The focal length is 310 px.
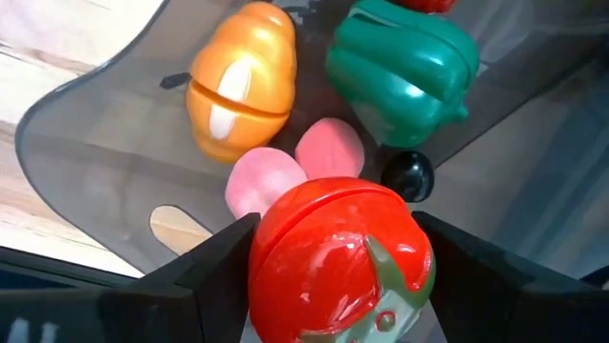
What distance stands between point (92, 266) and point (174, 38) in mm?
169

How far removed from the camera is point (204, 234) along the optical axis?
196 millimetres

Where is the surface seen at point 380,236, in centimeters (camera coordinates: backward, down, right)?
(-7.5, 1.6, 1.7)

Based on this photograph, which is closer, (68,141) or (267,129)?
(267,129)

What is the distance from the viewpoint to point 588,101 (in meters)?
0.145

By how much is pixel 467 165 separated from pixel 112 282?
0.244 m

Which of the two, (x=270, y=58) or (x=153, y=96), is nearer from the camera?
(x=270, y=58)

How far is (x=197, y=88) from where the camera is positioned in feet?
0.394

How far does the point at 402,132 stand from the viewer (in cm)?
11.1

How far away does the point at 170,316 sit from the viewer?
0.050 m

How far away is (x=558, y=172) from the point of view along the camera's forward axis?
16.1 cm

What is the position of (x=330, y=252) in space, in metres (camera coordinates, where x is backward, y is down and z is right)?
(-0.073, 0.019, 0.005)

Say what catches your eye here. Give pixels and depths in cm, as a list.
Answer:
- red round toy tomato (340, 257): 7.2 cm

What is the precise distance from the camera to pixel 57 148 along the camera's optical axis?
171 mm

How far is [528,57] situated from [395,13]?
0.255 ft

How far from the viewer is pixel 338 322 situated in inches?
2.82

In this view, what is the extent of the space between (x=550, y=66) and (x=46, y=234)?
0.305 metres

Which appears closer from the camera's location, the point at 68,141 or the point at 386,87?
the point at 386,87
